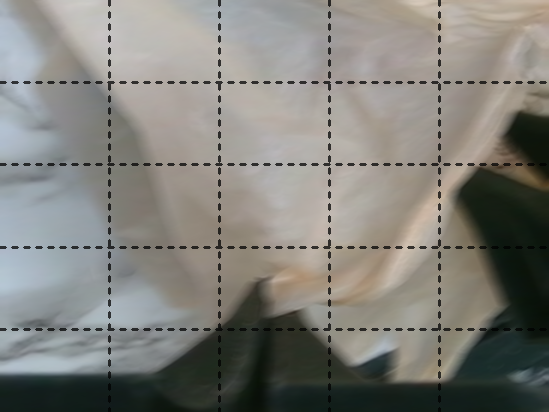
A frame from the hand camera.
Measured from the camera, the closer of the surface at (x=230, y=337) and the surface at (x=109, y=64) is the surface at (x=230, y=337).
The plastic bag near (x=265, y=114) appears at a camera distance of 16.2 cm.
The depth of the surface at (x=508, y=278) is 19.8 cm.
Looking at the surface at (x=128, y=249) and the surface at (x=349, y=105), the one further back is the surface at (x=128, y=249).
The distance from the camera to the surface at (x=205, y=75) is 17.0 cm.
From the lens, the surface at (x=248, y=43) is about 17.2 cm away.
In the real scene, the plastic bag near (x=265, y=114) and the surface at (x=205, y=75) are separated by 2.6 cm, point to point.
